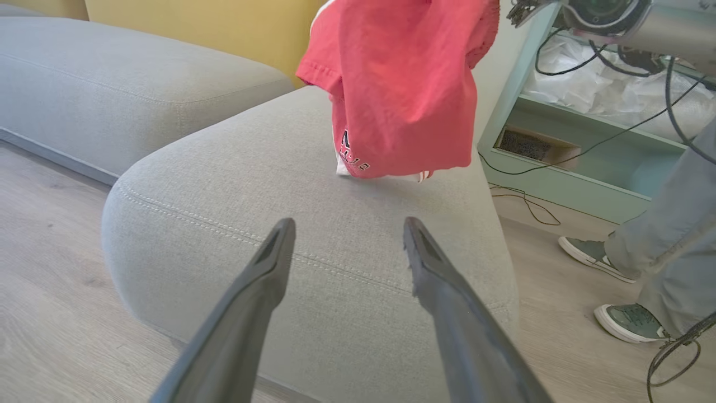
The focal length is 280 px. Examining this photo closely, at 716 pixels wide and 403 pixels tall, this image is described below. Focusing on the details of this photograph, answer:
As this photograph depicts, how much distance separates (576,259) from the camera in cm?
97.9

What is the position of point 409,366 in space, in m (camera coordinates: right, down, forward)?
(0.057, 0.184, 0.284)

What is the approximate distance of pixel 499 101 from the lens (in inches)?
48.29

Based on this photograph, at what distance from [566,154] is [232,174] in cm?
151.6

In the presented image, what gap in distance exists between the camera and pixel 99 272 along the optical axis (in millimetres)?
563

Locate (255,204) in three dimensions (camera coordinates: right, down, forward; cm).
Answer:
(-11.6, 1.3, 31.7)

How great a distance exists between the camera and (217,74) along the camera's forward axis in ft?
2.38

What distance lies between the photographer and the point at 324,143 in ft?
1.44

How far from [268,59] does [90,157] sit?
2.020ft

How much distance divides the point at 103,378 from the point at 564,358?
0.93 m

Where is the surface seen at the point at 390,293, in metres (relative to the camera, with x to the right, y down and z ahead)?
(0.036, 0.102, 0.278)

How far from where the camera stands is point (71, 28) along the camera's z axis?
86.6 centimetres

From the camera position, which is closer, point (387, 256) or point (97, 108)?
point (387, 256)

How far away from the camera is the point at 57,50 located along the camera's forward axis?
661 millimetres

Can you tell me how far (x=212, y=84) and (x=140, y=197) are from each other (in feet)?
1.48

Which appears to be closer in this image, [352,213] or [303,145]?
[352,213]

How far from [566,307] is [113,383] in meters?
1.06

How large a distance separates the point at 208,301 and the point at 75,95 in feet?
2.09

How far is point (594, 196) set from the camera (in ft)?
4.17

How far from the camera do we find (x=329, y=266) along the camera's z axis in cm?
28.4

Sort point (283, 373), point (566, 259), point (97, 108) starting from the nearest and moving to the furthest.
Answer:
point (283, 373)
point (97, 108)
point (566, 259)

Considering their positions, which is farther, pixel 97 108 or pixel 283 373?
pixel 97 108

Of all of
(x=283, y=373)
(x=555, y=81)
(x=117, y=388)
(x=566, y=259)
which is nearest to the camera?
(x=283, y=373)
